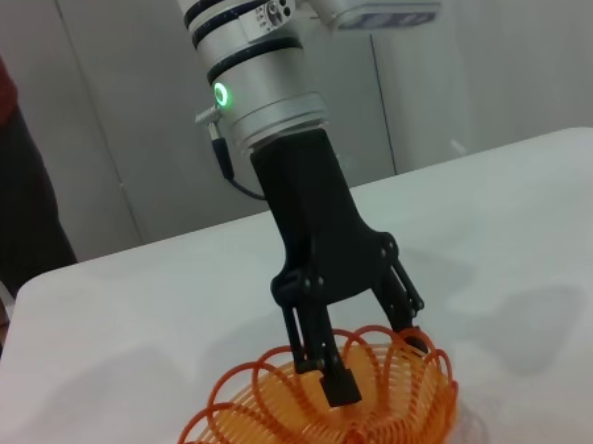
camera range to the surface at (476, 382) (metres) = 0.499
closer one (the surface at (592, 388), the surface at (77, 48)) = surface at (592, 388)
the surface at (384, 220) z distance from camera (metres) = 0.738
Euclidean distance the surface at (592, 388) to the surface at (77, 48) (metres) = 1.444
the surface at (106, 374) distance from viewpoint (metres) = 0.593
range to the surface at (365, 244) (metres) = 0.420
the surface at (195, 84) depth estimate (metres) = 1.762
